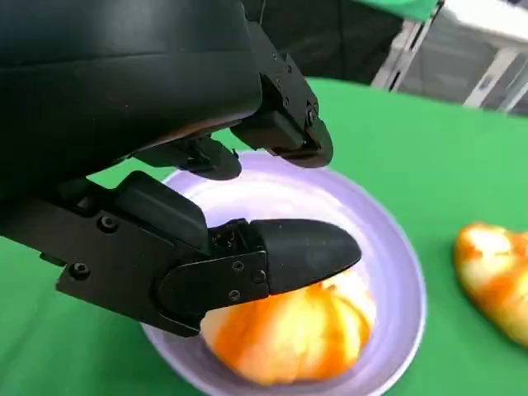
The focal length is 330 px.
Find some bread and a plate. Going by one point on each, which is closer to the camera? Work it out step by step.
Bread: pixel (289, 334), depth ≈ 16.1 cm
Plate: pixel (400, 247), depth ≈ 24.4 cm
Depths: 16.1 < 24.4
Closer: bread
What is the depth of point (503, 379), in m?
0.211
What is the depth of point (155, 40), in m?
0.063
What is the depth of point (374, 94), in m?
0.494
